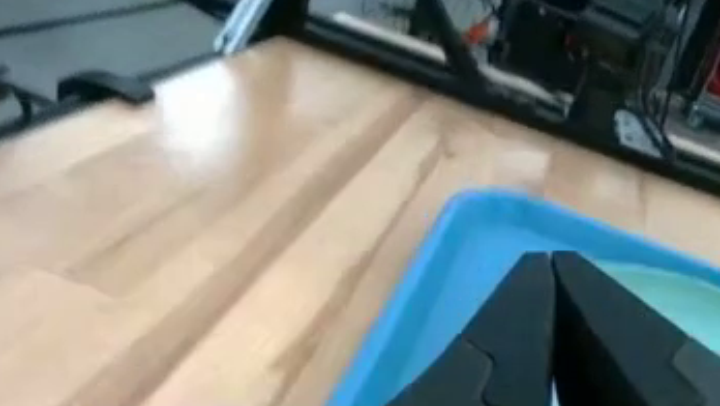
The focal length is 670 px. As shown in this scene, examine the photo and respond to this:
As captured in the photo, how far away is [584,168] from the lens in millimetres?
634

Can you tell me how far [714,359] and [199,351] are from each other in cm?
28.1

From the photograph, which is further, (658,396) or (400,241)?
(400,241)

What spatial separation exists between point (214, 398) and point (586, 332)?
0.247 metres

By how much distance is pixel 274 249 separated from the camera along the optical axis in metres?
0.400

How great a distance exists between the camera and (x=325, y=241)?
418mm

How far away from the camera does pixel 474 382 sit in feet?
0.209

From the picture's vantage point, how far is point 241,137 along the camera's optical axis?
513 millimetres

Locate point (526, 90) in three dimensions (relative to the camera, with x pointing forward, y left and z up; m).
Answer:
(0.745, -0.192, 0.130)

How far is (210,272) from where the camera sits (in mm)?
369

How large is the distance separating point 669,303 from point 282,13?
1.695ft

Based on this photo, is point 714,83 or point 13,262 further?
point 714,83

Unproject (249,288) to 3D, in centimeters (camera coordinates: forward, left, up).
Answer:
(36.4, 5.5, -4.4)

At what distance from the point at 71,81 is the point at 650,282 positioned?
0.425 meters

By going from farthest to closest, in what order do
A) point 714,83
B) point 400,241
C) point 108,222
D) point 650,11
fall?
point 714,83 → point 650,11 → point 400,241 → point 108,222

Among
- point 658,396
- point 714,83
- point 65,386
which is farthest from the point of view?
point 714,83

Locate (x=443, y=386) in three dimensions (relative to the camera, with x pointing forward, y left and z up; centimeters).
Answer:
(6.4, -0.8, -1.7)

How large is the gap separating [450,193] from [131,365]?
0.900 ft

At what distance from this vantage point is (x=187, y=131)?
1.642ft

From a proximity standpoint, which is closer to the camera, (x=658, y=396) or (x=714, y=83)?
(x=658, y=396)

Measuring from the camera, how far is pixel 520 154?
624 mm

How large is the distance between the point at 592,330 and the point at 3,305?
304mm

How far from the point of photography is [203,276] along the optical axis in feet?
1.196
